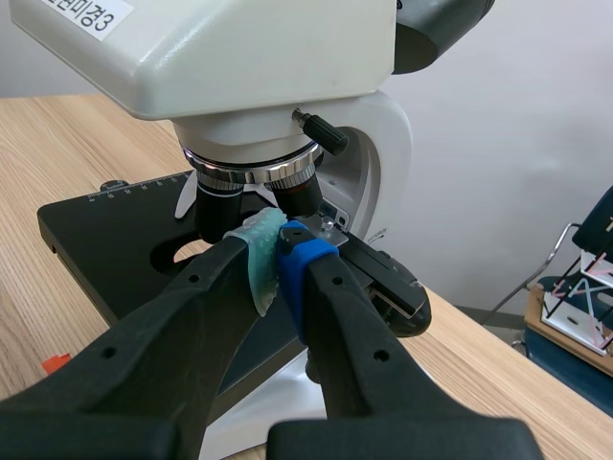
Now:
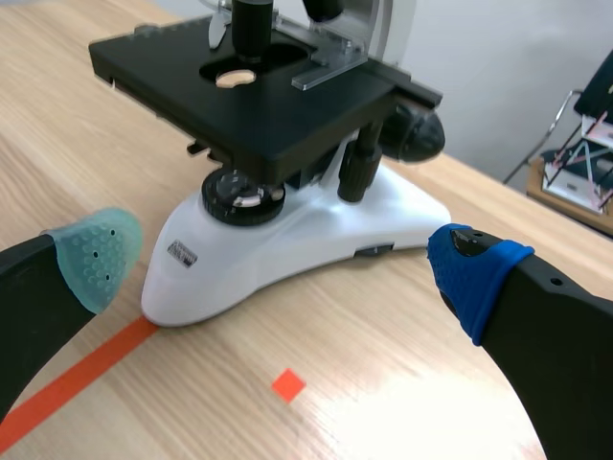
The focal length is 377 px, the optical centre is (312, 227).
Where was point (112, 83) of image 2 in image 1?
[55, 252]
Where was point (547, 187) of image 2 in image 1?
[546, 318]
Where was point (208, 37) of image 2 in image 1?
[176, 204]
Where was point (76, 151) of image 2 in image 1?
[46, 259]
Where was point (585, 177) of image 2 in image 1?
[586, 313]
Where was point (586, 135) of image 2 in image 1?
[586, 272]
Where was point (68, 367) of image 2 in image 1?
out of view
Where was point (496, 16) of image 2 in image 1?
[497, 146]
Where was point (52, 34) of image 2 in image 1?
[66, 129]
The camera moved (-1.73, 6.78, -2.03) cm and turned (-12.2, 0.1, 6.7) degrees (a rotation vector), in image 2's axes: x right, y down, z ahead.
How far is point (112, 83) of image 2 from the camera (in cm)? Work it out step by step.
Match in image 1: (55, 252)
Lens distortion: small
Corrected for the turn = (55, 252) rotated by (12.2, -0.1, -6.7) degrees = (54, 202)
Shift in y = 202 - 83 = 119 px
Pixels from centre = 202 - 227 = -25 px
Depth = (focal length * move down - pixels from centre * move ahead) / shift = (377 * 6.78 - (-25) * (-2.03)) / 119 = (2556.06 - 50.75) / 119 = 2505.31 / 119 = 21.1 cm
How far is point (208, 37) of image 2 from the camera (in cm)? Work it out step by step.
Match in image 1: (176, 204)
Lens distortion: small
Corrected for the turn = (176, 204) rotated by (12.2, -0.1, -6.7) degrees = (164, 138)
Shift in y = 138 - 37 = 101 px
Pixels from centre = 138 - 227 = -89 px
Depth = (focal length * move down - pixels from centre * move ahead) / shift = (377 * 6.78 - (-89) * (-2.03)) / 101 = (2556.06 - 180.67) / 101 = 2375.39 / 101 = 23.5 cm
